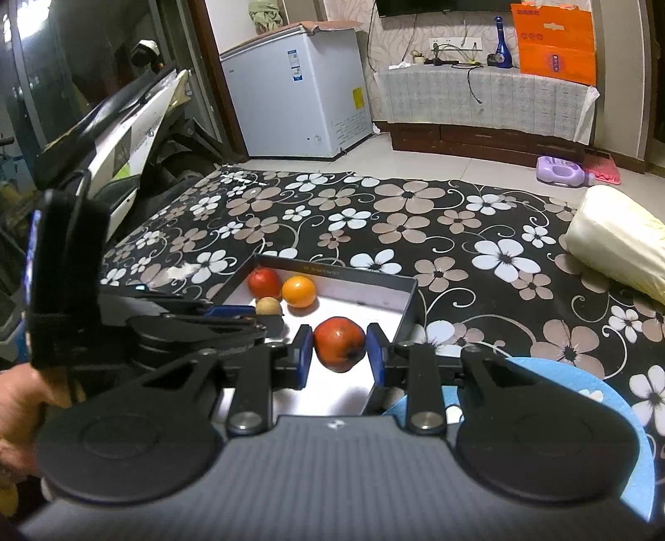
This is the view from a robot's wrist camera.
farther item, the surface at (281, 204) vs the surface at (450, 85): the surface at (450, 85)
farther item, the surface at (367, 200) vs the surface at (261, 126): the surface at (261, 126)
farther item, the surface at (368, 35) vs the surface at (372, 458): the surface at (368, 35)
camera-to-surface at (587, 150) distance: 4.2 feet
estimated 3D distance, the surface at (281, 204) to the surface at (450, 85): 4.4 feet
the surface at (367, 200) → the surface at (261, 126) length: 6.0 feet
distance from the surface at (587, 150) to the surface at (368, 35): 5.3 feet
